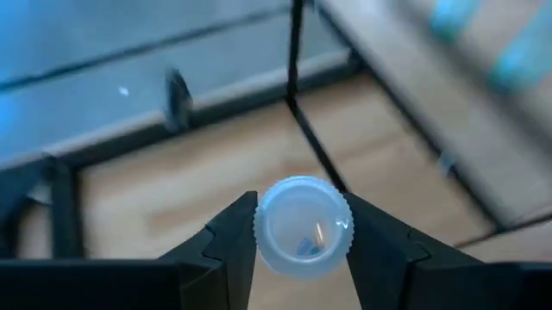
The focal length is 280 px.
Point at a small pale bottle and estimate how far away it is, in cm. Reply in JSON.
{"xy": [303, 226], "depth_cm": 9.4}
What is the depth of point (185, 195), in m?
0.273
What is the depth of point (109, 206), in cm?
26.7
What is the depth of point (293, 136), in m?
0.305
